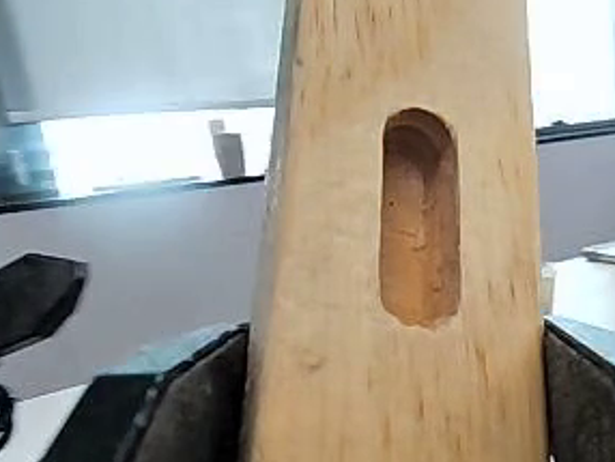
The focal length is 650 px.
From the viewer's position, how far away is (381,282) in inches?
3.72

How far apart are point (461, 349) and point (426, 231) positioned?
0.021 metres

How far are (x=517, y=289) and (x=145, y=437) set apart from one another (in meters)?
0.055

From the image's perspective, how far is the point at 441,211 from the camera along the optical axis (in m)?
0.098

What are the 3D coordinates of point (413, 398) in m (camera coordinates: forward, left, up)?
(0.081, -0.014, -0.022)

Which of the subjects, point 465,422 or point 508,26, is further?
point 508,26

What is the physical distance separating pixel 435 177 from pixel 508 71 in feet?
0.069

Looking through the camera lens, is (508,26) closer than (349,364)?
No

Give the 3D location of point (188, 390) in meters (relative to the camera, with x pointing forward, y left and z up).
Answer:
(0.077, 0.014, -0.019)

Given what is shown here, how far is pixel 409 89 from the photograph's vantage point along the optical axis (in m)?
0.102

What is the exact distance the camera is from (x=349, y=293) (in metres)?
0.087

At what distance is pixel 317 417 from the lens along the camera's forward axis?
0.260 ft

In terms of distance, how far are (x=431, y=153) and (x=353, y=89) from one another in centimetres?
1.5

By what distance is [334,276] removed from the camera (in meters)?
0.088

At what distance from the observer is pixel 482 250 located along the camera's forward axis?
0.093 meters

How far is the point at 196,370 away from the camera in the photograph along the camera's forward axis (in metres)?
0.079

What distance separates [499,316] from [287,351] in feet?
0.100

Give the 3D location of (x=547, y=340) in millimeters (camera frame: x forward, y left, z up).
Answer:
(89, -34, -15)

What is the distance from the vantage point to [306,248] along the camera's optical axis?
3.54 inches
